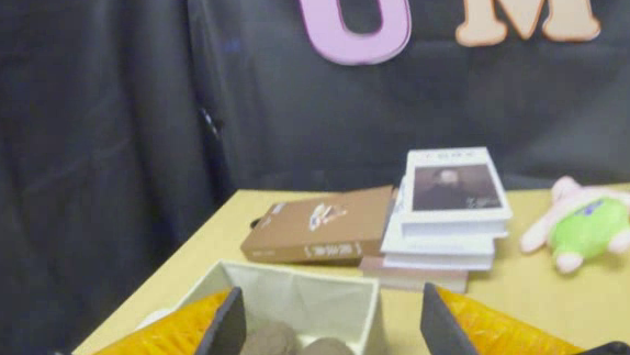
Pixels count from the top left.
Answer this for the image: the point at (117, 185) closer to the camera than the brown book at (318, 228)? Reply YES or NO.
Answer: NO
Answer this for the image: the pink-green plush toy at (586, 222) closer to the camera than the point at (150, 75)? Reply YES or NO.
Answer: YES
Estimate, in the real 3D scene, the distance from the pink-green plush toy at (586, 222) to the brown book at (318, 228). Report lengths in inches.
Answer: 18.2 inches
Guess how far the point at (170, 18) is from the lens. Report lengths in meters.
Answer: 0.867 meters
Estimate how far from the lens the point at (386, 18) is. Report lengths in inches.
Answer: 31.8 inches
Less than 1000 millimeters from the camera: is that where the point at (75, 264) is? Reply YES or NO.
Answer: YES
